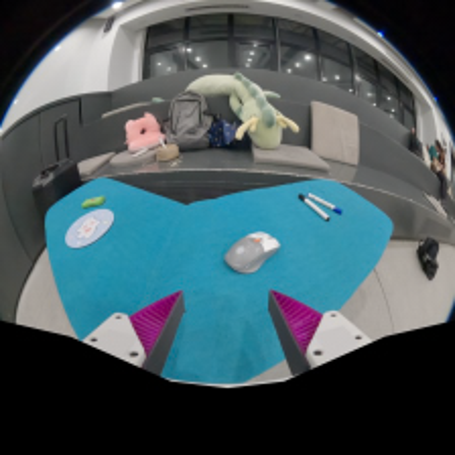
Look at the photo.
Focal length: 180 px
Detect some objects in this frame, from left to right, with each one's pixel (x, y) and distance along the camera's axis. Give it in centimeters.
green object: [88, 204], 52.8 cm
gray cushion: [88, 167], 92.5 cm
round light blue coaster: [94, 224], 44.3 cm
gray cushion: [124, 159], 95.8 cm
pink plush pillow: [141, 133], 111.4 cm
gray backpack: [187, 124], 103.3 cm
dark blue bag: [222, 135], 107.6 cm
black bag: [236, 145], 121.3 cm
gray computer mouse: [252, 250], 34.2 cm
green dragon plush toy: [263, 122], 88.4 cm
gray cushion: [291, 155], 95.8 cm
gray cushion: [336, 133], 104.8 cm

